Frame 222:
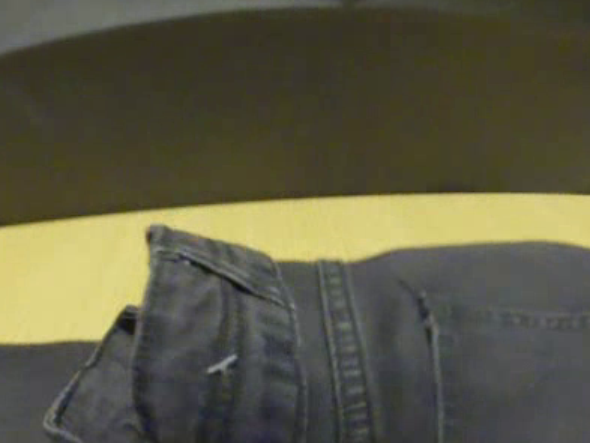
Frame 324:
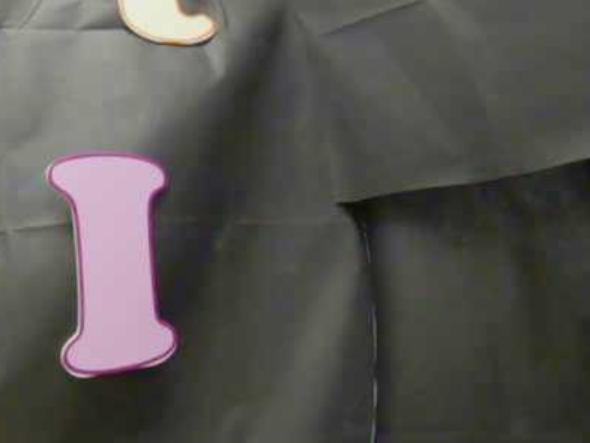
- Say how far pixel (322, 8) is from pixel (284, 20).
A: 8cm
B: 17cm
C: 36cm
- A
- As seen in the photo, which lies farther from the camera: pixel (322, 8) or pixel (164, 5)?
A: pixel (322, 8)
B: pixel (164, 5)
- A
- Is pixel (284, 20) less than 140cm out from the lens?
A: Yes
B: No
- A
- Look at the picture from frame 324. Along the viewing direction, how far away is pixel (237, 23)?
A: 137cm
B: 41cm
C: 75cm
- C
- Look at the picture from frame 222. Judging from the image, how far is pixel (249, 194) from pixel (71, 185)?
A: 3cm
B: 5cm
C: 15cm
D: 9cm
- C
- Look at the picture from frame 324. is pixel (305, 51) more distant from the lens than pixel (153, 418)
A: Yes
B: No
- A
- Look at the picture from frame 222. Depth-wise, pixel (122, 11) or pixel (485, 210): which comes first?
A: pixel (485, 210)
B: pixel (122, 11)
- B
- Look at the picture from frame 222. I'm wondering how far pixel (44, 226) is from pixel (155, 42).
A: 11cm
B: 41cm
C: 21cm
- C
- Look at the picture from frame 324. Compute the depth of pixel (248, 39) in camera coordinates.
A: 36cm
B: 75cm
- B
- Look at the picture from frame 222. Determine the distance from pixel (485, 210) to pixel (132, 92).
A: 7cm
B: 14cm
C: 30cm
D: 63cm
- C
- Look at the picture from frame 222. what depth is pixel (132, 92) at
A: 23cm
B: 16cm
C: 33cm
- C
